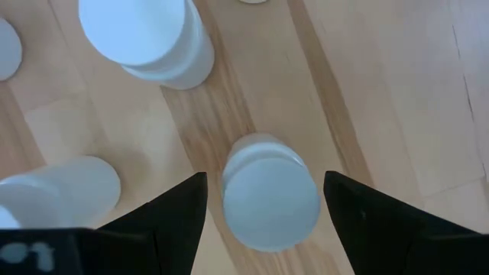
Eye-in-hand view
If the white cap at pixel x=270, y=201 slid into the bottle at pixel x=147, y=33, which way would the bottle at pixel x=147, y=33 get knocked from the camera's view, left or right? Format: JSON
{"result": "left"}
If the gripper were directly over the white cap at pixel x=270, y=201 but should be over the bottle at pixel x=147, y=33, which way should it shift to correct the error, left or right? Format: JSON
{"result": "left"}
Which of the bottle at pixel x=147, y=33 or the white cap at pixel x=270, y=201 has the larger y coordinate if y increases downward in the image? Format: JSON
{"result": "the white cap"}
